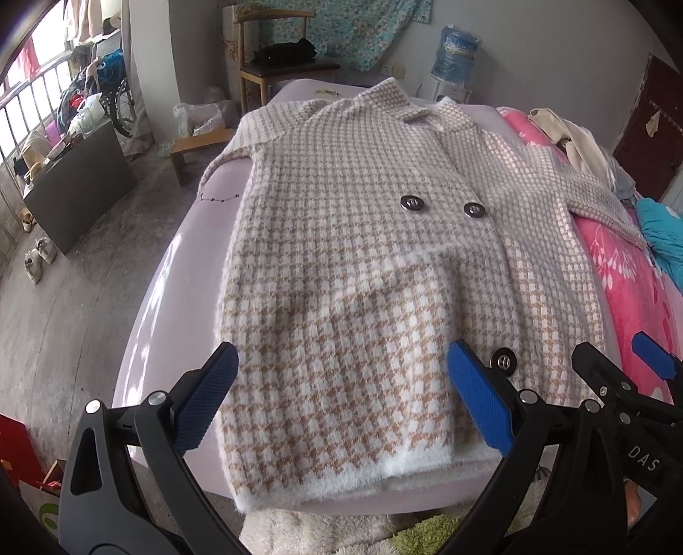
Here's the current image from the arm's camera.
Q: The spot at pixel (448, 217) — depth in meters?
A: 0.259 m
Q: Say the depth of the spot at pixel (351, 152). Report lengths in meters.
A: 0.316 m
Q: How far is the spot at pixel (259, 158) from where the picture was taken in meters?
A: 0.285 m
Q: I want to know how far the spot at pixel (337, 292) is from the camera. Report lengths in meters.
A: 0.208 m
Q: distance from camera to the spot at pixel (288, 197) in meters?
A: 0.259 m
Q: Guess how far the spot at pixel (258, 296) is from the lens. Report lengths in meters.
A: 0.193 m
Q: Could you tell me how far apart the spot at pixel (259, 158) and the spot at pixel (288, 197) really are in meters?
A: 0.080 m
